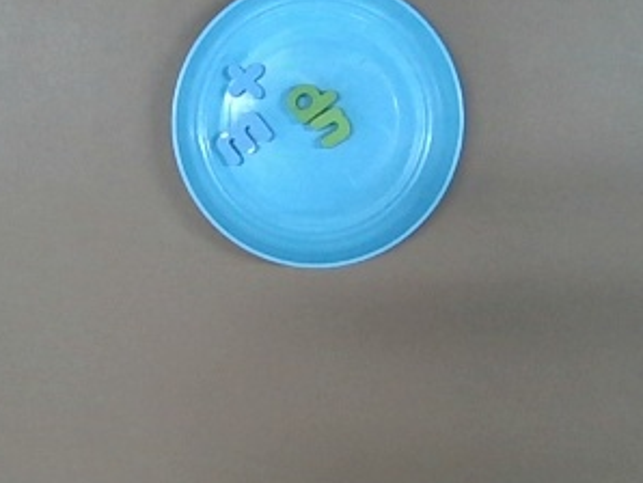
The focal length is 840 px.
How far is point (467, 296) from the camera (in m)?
0.617
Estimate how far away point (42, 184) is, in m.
0.605
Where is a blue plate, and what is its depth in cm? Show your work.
Location: (320, 91)
Opposite edges: (173, 120), (462, 120)
Size in the image = 462 - 173 = 289 px
Actual size ≈ 19.9 cm
Distance from the camera = focal length × actual size / size in the image = 840 × 19.9 / 289 = 57.8 cm
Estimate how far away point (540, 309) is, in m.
0.619
